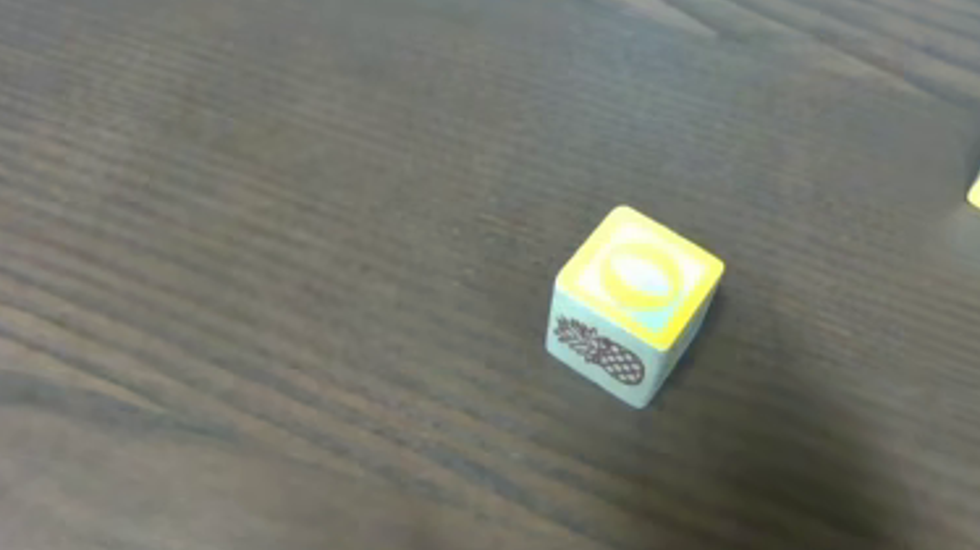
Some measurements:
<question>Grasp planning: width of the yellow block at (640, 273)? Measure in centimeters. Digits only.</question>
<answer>2.9</answer>
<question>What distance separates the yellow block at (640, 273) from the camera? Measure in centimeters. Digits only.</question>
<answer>19.3</answer>
